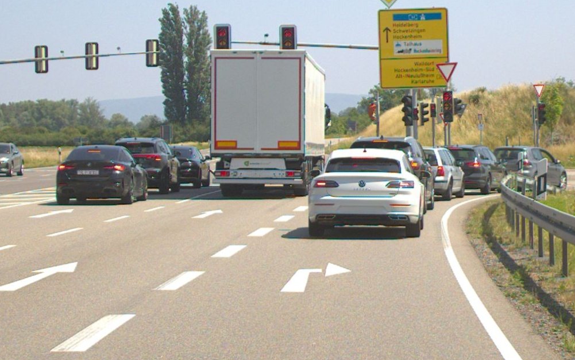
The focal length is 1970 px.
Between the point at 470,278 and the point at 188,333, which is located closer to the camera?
the point at 188,333

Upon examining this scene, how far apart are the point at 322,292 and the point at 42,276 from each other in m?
4.09

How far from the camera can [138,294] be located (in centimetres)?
1972

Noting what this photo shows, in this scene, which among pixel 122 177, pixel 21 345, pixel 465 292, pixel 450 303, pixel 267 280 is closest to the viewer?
pixel 21 345

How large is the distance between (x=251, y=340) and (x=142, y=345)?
92cm

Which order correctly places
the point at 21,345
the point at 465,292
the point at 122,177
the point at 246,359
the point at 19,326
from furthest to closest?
the point at 122,177 → the point at 465,292 → the point at 19,326 → the point at 21,345 → the point at 246,359

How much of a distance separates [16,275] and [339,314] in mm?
6300

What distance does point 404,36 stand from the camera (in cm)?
7441

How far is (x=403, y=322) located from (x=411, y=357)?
8.67ft

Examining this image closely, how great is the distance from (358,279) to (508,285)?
1724mm

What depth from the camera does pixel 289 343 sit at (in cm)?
1487

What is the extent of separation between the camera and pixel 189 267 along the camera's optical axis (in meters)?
23.7

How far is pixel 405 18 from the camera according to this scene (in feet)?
244

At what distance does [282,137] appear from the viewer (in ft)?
174

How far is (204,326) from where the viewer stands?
53.5ft

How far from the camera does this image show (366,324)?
16.5 m

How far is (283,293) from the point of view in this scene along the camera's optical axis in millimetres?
19997

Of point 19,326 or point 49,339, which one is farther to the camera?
point 19,326

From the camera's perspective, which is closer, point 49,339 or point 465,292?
point 49,339

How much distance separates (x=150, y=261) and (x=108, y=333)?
9.08 m

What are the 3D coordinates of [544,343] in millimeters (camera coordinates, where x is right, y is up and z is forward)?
(1979, -1248, 15080)

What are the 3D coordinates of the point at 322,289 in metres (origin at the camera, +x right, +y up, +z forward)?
(0.36, -1.13, 20.46)

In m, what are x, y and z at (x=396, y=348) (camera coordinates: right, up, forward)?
(0.82, -1.25, 14.73)
